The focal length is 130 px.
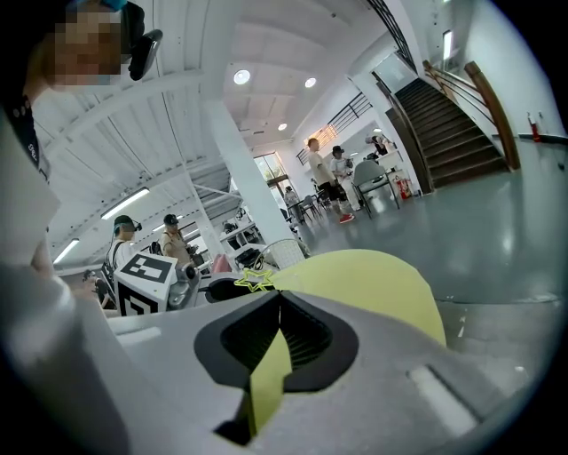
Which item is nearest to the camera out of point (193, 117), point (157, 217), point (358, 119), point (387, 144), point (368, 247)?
point (368, 247)

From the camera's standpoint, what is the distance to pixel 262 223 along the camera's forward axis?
134.6 cm

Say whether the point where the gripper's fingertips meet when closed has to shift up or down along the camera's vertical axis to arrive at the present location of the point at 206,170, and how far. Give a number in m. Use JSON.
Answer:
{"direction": "up", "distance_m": 0.707}

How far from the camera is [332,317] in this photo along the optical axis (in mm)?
73

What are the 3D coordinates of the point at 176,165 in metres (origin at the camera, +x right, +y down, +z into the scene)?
(-2.220, -1.198, 2.249)

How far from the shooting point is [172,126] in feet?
4.612

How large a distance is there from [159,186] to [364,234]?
3.837 meters

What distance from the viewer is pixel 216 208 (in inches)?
69.31

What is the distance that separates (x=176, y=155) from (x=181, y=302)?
300.3 centimetres

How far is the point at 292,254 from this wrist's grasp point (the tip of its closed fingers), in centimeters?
130.8

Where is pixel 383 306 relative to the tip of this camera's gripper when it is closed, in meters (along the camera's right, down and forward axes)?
(0.214, 0.117, 0.103)

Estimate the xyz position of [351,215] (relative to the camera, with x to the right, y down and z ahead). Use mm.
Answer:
(1245, -139, 2283)

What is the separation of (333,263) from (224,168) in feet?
5.952

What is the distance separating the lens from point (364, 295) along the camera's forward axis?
267 mm

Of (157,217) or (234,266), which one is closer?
(234,266)

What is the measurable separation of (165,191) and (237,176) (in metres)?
2.970

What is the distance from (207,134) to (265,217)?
1.896 meters

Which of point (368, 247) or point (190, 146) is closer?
point (368, 247)

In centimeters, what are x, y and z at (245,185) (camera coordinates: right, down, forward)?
(-37.8, -38.5, 131.5)

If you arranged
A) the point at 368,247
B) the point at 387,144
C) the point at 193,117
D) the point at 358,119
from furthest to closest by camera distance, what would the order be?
the point at 358,119
the point at 387,144
the point at 193,117
the point at 368,247

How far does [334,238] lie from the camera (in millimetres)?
1980

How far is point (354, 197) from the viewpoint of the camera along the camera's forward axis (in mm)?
2647

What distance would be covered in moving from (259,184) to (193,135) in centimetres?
179.7

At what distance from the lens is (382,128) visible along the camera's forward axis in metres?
3.810

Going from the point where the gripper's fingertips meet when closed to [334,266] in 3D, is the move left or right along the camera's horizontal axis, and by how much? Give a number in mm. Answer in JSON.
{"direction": "right", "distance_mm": 191}

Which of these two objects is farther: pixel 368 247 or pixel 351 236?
pixel 351 236

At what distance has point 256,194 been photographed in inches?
52.53
